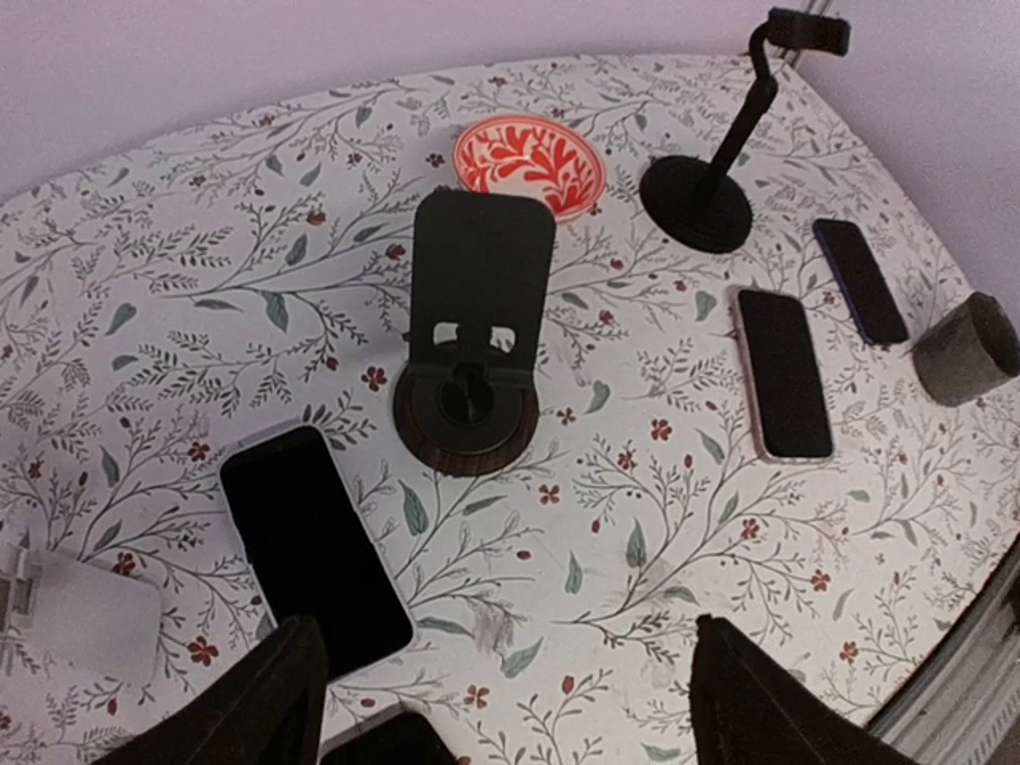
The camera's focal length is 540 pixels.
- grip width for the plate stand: 7 cm
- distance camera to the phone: 29 cm
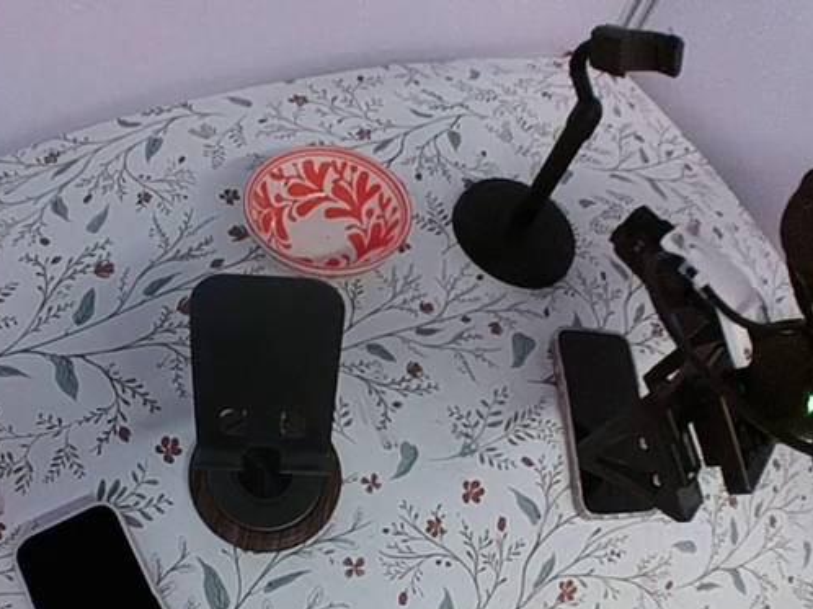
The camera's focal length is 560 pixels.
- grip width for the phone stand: 7 cm
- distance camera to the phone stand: 25 cm
